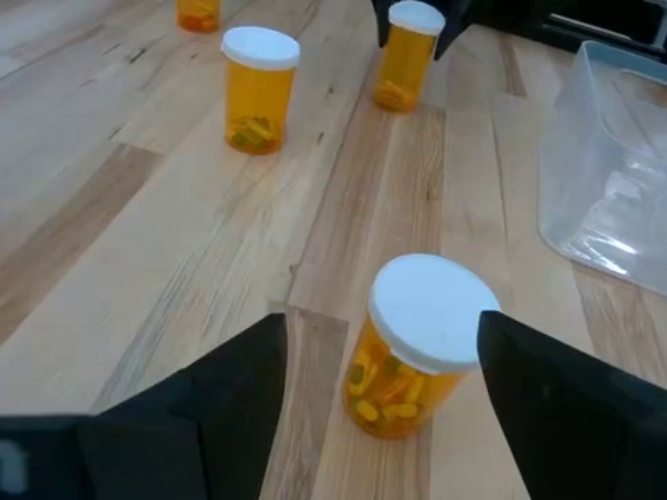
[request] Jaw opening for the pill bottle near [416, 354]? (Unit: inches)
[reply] 1.6 inches.
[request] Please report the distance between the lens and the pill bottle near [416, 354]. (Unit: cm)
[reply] 14.2 centimetres.
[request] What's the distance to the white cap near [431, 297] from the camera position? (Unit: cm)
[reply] 15.6 centimetres.
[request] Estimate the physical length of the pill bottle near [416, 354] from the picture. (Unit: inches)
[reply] 3.0 inches.
